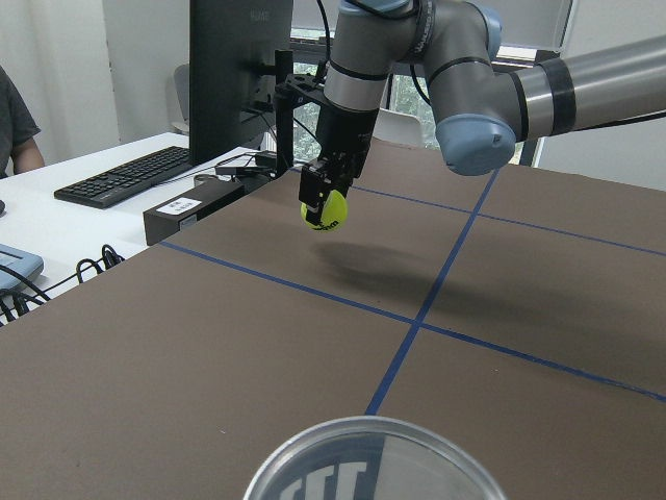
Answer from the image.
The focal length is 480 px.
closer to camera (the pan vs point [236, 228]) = pan not found
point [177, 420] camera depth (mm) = 425
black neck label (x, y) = black neck label not visible
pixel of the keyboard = [126, 177]
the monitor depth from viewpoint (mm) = 992
